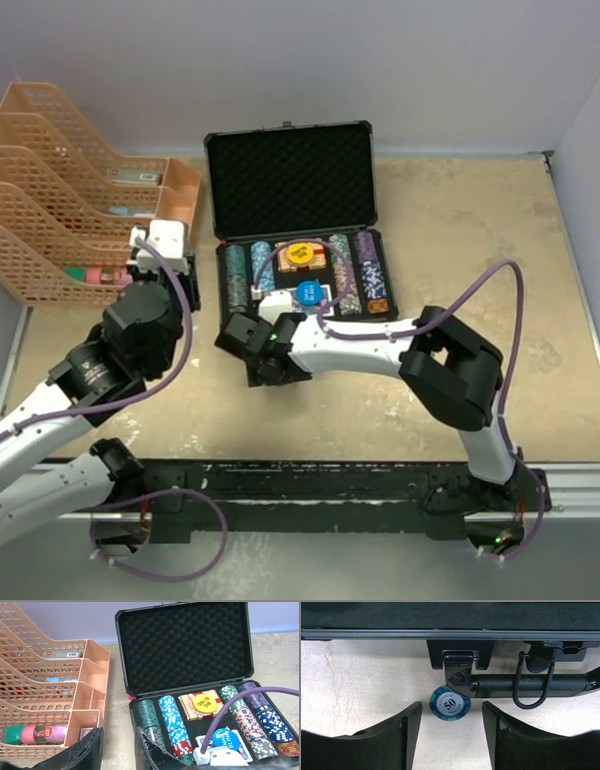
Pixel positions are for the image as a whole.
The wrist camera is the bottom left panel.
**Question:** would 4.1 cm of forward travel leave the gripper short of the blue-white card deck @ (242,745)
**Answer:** Yes.

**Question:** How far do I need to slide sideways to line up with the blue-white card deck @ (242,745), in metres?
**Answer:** 0.237 m right or so.

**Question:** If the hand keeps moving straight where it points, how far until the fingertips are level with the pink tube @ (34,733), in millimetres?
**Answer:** I'd say 135 mm.

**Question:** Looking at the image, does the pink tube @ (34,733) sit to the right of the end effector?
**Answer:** No.

